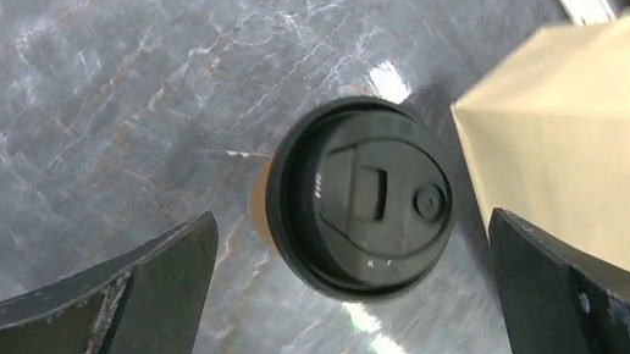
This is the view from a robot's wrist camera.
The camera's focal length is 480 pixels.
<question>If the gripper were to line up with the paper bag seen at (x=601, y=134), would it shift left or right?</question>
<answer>right</answer>
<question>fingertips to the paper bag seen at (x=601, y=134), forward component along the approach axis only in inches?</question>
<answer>2.4 in</answer>
